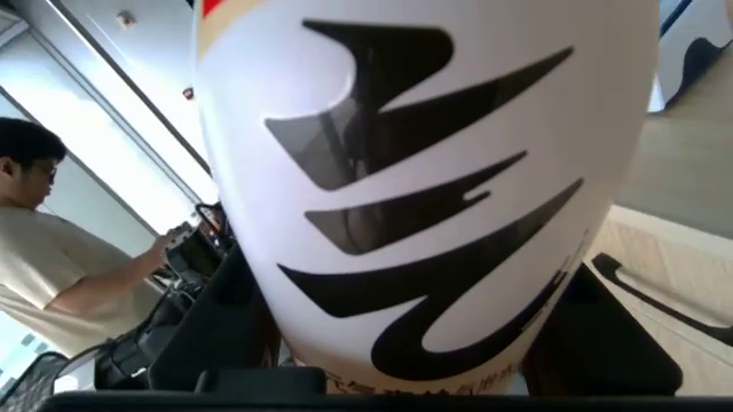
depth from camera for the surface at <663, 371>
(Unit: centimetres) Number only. 6.6
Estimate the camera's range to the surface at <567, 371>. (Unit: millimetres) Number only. 72
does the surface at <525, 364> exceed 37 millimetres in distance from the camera yes
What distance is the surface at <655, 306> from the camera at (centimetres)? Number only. 29.8
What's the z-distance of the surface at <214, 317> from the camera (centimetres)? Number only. 7.6
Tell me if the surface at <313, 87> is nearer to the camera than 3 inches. yes
